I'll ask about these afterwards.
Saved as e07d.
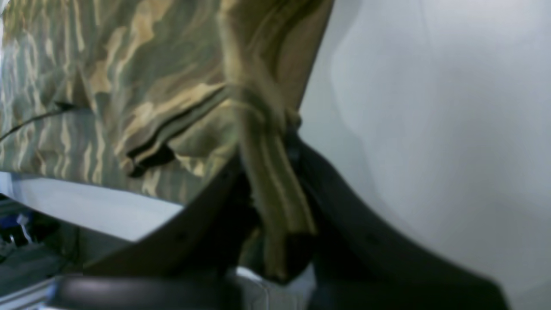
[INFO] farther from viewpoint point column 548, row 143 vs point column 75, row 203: point column 75, row 203
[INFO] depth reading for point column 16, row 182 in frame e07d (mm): 453
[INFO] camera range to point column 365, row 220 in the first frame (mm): 64
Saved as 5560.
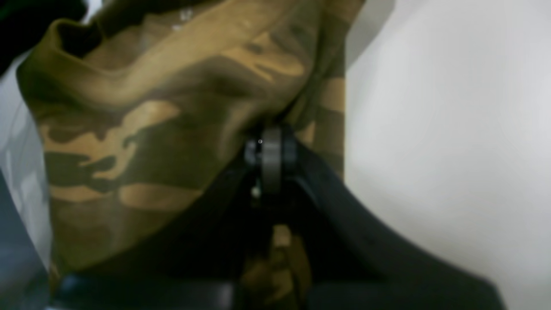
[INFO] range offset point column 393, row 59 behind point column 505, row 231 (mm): 22
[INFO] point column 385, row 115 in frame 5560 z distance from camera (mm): 109
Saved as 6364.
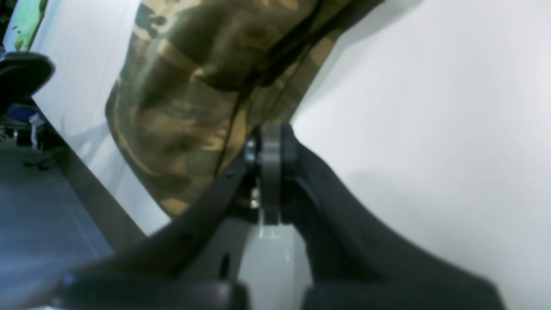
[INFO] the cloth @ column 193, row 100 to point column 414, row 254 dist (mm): 168
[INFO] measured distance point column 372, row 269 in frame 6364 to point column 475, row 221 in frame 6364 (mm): 96
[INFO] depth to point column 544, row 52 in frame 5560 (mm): 87
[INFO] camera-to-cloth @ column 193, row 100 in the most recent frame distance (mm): 177
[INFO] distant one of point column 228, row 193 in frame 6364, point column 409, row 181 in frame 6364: point column 409, row 181 in frame 6364
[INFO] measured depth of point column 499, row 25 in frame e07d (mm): 85
